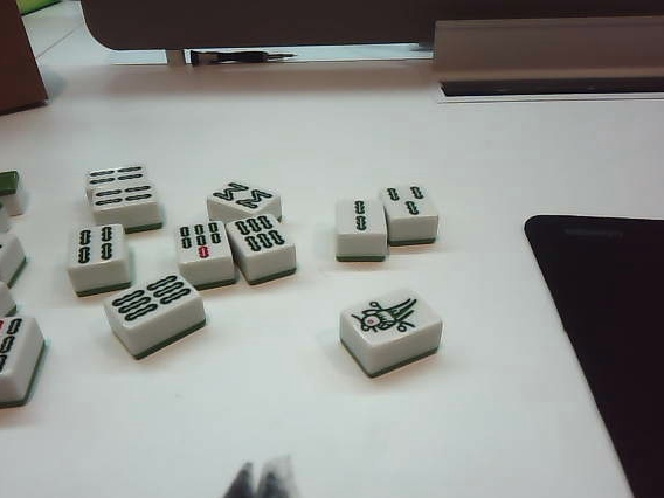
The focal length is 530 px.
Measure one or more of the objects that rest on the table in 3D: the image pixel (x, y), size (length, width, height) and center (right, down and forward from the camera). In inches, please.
1. white mahjong tile: [395, 329], [1.8, 1.3, 0.9], [1.1, 1.8, 10.8] in

